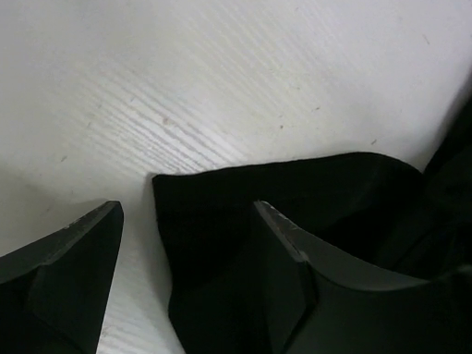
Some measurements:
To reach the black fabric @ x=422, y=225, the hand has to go right.
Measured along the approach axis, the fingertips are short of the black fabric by thirty-one millimetres.
